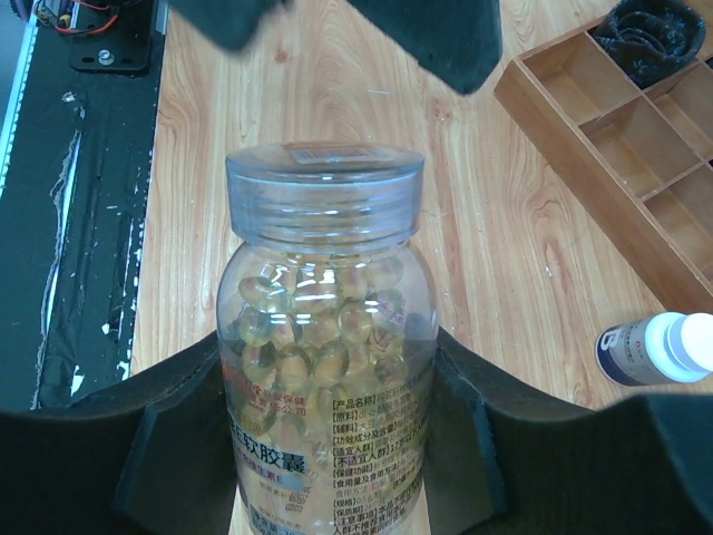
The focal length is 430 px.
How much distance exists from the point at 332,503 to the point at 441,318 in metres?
0.288

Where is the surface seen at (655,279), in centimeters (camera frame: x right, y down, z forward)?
(26.7, 1.3, 37.9)

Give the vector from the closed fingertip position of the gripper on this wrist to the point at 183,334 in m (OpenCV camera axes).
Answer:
(-0.127, 0.036, 0.191)

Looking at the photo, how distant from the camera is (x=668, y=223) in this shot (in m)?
0.410

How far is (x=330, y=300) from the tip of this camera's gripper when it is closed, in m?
0.073

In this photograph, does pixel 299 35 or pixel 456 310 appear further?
pixel 299 35

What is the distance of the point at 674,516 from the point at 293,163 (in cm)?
6.9

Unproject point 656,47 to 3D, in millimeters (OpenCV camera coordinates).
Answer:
(304, -217, 429)

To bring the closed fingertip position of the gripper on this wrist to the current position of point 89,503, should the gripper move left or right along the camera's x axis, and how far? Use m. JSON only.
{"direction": "left", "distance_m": 0.029}

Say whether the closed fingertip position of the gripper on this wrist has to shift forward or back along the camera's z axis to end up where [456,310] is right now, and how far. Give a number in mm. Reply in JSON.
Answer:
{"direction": "forward", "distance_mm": 218}

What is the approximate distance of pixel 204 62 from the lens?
1.393 ft

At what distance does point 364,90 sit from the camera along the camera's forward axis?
1.415 feet

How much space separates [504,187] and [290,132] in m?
0.209

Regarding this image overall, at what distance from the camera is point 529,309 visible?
0.374 m

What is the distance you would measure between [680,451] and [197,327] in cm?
34.6

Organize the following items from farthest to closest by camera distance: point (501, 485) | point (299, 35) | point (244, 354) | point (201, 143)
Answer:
point (299, 35), point (201, 143), point (244, 354), point (501, 485)

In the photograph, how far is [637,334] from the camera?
1.045 feet

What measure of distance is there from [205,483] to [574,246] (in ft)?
1.277

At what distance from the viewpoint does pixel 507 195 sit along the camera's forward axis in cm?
40.8

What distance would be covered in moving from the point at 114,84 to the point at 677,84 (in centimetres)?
56.3

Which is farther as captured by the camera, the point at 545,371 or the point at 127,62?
the point at 127,62

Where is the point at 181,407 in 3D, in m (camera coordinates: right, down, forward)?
(-0.032, 0.026, 0.080)

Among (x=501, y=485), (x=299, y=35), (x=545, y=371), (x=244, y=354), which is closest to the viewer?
(x=501, y=485)

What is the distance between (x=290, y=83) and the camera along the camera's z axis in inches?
16.78

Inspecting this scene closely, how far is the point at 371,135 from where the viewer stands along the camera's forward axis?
0.415 m

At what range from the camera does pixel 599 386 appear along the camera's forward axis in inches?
14.09

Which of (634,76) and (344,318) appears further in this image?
(634,76)
